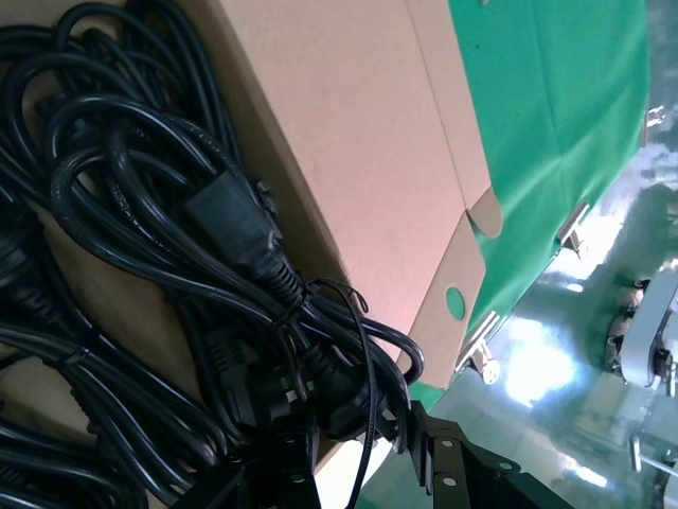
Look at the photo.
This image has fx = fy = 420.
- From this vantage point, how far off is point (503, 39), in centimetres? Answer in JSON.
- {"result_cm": 36.3}
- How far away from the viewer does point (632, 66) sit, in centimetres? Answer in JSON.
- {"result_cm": 54.0}
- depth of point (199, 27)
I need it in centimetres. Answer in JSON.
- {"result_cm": 17.0}
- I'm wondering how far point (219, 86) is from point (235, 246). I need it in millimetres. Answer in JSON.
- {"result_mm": 88}
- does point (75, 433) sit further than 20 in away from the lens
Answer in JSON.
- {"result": false}
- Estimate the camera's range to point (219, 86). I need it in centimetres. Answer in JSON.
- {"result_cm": 18.3}
